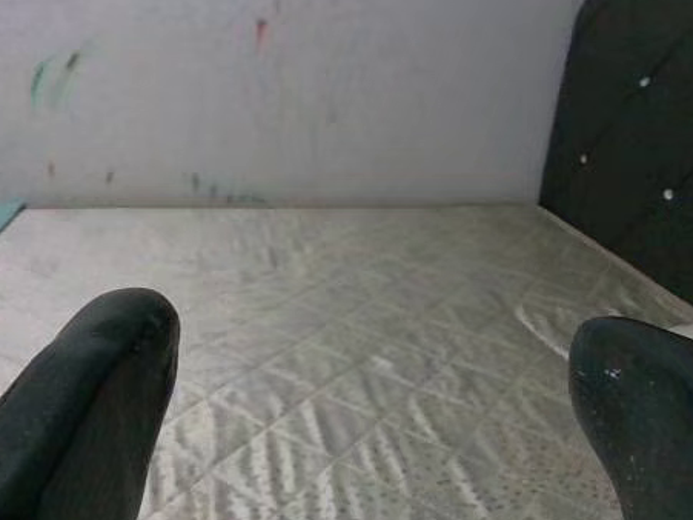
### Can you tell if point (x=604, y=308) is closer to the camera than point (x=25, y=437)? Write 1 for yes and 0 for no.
0

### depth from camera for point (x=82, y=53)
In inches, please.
49.1 inches.

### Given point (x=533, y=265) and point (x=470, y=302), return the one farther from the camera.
Point (x=533, y=265).

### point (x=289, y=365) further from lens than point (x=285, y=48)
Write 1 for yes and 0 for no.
0

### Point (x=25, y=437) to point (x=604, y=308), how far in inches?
44.2 inches.

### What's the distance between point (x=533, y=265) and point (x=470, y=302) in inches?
9.3 inches.

